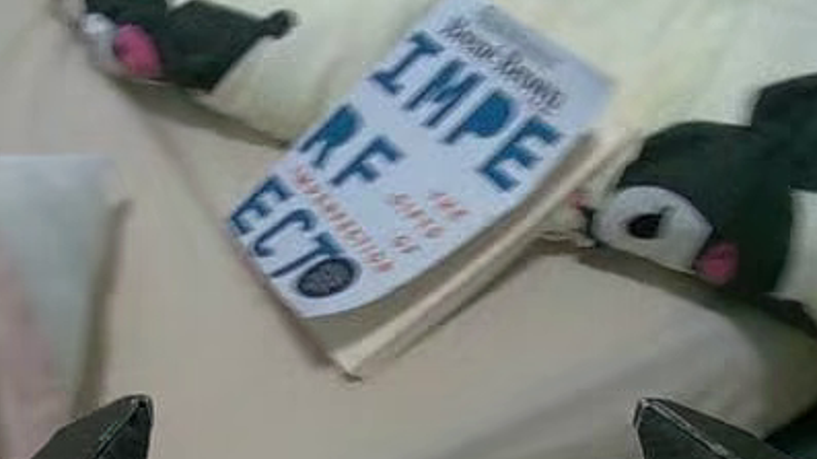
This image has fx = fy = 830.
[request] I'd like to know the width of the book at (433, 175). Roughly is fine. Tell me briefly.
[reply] The real-world width of the book at (433, 175) is close to 21 centimetres.
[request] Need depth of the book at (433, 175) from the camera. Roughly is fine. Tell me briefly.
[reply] Relative to the camera, the book at (433, 175) sits at a depth of 46 centimetres.
